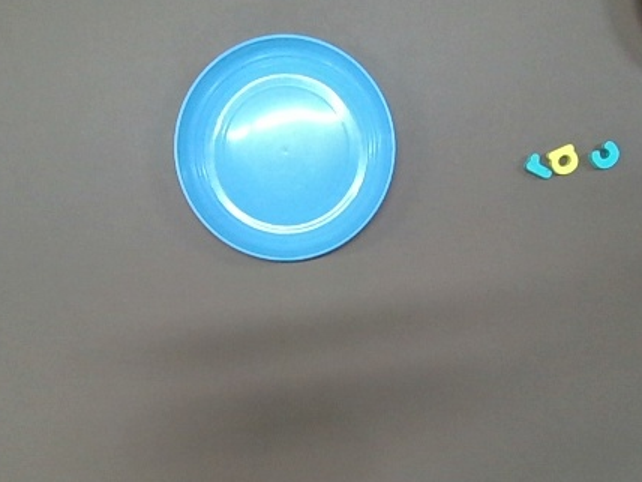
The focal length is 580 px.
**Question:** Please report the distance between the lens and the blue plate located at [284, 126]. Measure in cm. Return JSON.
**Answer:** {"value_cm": 53.5}

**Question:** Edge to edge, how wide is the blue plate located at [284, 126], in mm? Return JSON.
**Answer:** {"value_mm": 198}

